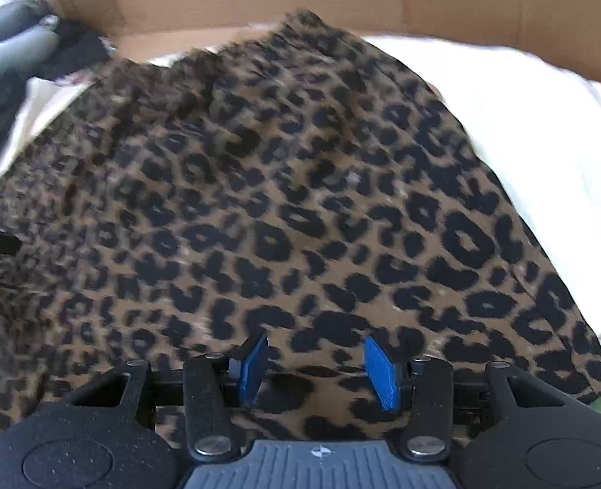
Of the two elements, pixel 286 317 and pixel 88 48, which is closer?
pixel 286 317

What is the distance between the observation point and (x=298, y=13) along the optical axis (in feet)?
1.01

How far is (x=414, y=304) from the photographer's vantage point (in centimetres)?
16.2

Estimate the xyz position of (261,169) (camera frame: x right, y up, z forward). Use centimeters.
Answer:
(-2.5, 4.8, 22.8)

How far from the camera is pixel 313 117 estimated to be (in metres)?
0.23

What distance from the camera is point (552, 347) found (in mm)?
130

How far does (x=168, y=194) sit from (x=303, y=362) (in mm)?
150

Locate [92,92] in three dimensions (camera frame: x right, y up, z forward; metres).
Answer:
(-0.245, 0.176, 0.346)

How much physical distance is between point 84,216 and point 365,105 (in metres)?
0.23

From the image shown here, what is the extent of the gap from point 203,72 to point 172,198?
0.13 meters

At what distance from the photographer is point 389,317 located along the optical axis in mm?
161

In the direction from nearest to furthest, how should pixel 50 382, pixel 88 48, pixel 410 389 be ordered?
pixel 410 389 → pixel 50 382 → pixel 88 48

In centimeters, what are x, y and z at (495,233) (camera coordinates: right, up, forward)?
(9.9, 0.6, 16.6)

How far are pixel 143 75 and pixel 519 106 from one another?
348mm

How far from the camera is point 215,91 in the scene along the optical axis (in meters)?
0.28

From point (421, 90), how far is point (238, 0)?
1.051ft

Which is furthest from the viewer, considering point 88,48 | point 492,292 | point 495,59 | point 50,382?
point 88,48

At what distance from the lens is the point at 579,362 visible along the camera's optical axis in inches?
4.79

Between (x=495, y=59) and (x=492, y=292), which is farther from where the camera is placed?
(x=495, y=59)

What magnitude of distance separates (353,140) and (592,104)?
7.75 inches

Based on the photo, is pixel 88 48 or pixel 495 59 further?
pixel 88 48

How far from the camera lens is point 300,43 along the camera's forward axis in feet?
0.94

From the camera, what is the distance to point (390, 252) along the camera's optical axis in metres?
0.18
